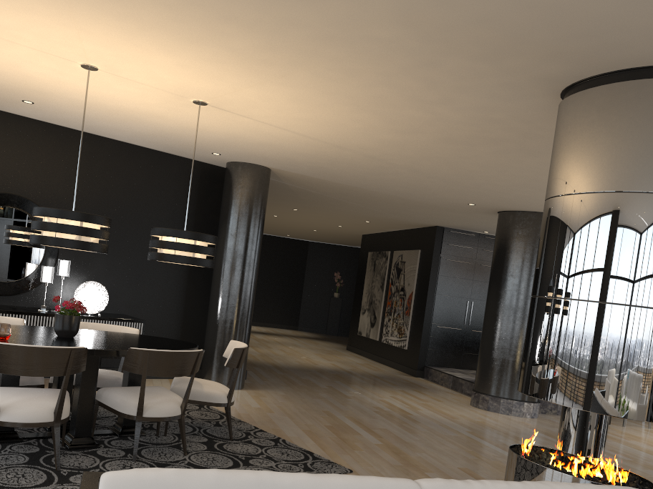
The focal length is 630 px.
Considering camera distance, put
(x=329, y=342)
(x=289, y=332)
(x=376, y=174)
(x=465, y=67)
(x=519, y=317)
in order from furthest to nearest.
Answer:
(x=289, y=332), (x=329, y=342), (x=519, y=317), (x=376, y=174), (x=465, y=67)

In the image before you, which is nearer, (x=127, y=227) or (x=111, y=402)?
(x=111, y=402)

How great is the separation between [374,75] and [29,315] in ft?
13.7

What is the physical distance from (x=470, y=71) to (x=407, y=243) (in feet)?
28.5

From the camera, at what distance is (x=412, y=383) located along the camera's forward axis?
33.6ft

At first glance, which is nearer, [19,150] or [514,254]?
[19,150]

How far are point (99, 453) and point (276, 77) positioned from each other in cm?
287

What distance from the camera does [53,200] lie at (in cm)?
685

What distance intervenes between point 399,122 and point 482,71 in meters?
1.33

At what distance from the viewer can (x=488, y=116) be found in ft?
15.3

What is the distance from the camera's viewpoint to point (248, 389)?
7662 mm

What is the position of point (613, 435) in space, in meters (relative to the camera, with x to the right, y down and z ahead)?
(3.62, 2.40, 7.79)

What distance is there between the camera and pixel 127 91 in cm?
524

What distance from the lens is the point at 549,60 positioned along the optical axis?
3.54 m

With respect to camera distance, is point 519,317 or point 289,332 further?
point 289,332

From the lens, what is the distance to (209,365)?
7.52m

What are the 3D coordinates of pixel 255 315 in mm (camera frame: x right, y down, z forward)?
(-2095, 2111, 18623)

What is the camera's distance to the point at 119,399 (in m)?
4.34

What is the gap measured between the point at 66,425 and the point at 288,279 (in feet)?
48.0

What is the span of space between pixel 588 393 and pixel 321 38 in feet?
7.97

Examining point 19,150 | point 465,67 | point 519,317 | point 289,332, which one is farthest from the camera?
point 289,332

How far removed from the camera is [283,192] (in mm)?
9759

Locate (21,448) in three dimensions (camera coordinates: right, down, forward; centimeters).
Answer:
(-208, 138, 414)
